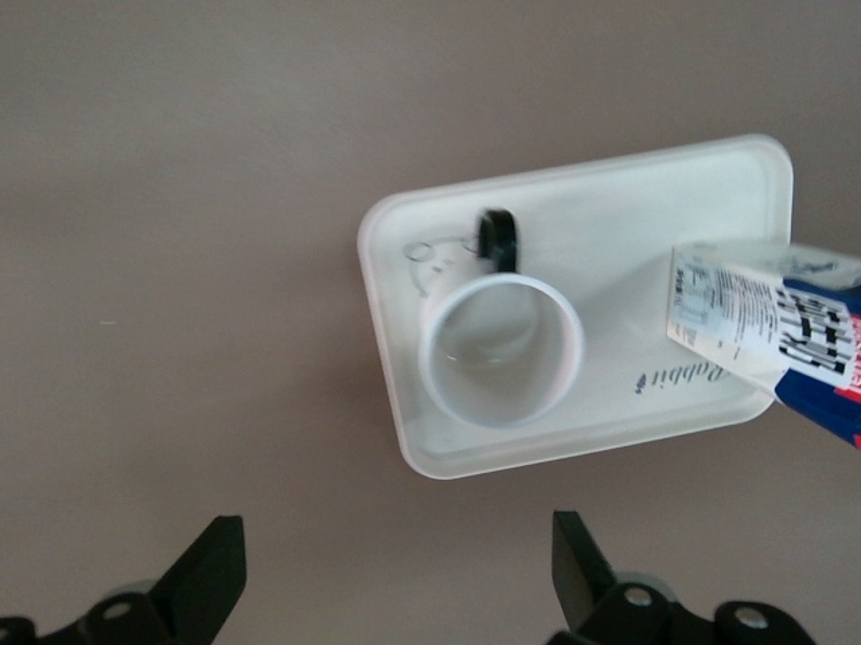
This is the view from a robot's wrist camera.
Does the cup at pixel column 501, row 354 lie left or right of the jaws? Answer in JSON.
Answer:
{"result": "right"}
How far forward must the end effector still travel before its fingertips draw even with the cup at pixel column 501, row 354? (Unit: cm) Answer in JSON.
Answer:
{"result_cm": 23.3}
